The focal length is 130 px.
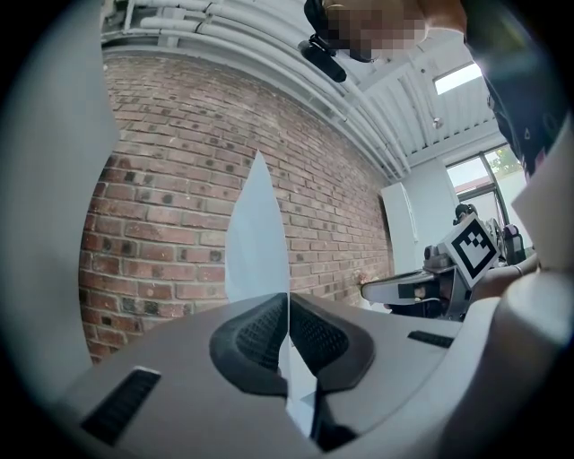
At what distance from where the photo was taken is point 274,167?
2.204ft

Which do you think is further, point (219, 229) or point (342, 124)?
point (342, 124)

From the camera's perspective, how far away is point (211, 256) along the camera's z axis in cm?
42.6

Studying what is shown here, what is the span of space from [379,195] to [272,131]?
164.6cm

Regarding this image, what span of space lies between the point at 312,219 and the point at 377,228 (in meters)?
1.015

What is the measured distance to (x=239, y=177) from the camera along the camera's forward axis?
54.5cm

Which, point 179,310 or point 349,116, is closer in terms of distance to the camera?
point 179,310

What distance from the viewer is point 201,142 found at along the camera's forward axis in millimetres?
471

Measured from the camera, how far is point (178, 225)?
38.2cm

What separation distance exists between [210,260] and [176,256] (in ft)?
0.372

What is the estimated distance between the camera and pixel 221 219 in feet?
1.545

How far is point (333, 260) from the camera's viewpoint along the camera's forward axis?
2.560 ft

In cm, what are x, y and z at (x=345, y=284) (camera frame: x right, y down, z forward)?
(38.1, 37.1, 81.1)

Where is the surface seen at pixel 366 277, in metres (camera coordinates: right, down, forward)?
(0.436, 0.274, 0.666)

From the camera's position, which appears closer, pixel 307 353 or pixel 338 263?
pixel 307 353

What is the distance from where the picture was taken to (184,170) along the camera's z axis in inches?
16.49

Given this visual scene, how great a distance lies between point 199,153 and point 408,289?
72.0cm

